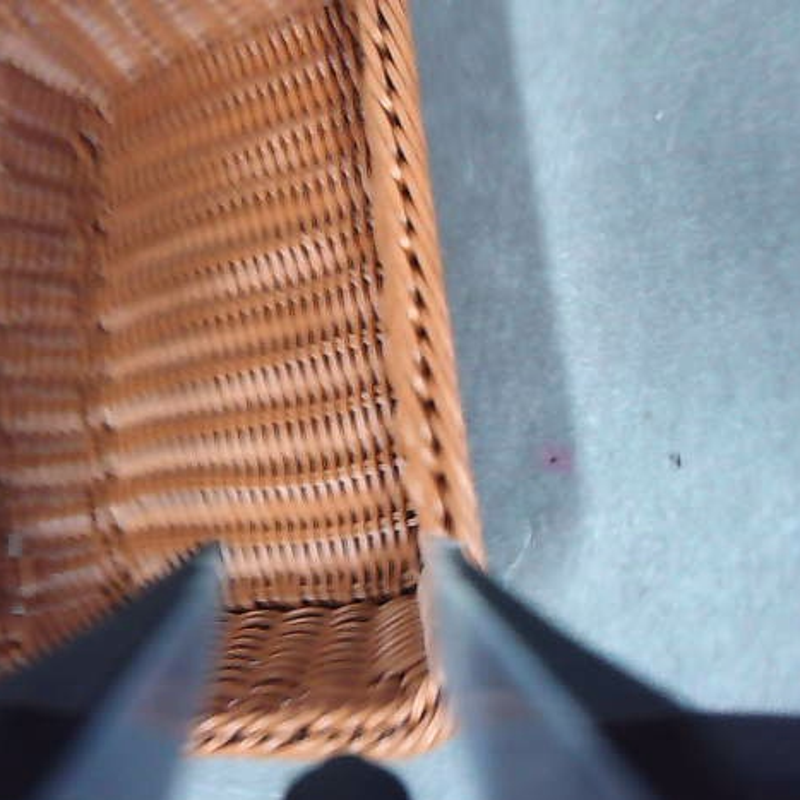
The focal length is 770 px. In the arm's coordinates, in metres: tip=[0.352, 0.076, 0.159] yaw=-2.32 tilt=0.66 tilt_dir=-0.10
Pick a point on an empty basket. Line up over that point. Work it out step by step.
Empty basket: pixel (413, 360)
Spot straight below the gripper: (336, 557)
Gap right in the image ≈ -0.010 m (as if seen from straight overhead; perspective puts the point's pixel right of the landing spot)
Gap up in the image ≈ 0.049 m
Image right, in the arm's axes = (cos(yaw), sin(yaw)) = (cos(-2.32), sin(-2.32)) = (-0.681, -0.732)
Image up, in the arm's axes = (-sin(yaw), cos(yaw)) = (0.732, -0.681)
Move = gap right * image right + gap up * image up = -0.010 * (-0.681, -0.732) + 0.049 * (0.732, -0.681) = (0.043, -0.026) m
Target = tip + move = (0.352, 0.076) + (0.043, -0.026) = (0.395, 0.050) m
Length of the move = sqrt(0.043^2 + (-0.026)^2) = 0.050 m
Already lined up (within 0.02 m)? 0.050 >= 0.02, so no
